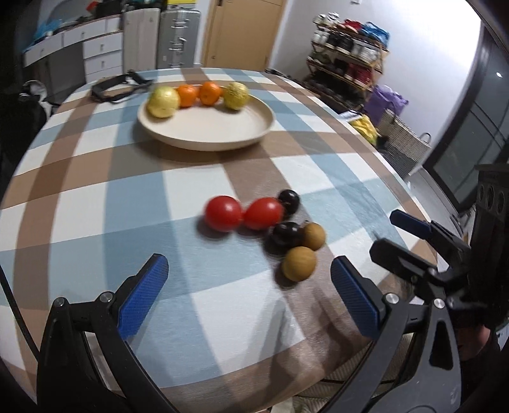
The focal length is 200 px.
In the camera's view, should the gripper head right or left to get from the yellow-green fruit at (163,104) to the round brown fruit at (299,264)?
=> right
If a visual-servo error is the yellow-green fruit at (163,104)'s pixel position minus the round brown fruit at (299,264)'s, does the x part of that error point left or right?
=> left
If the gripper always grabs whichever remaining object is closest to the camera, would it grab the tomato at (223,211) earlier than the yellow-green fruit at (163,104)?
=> yes
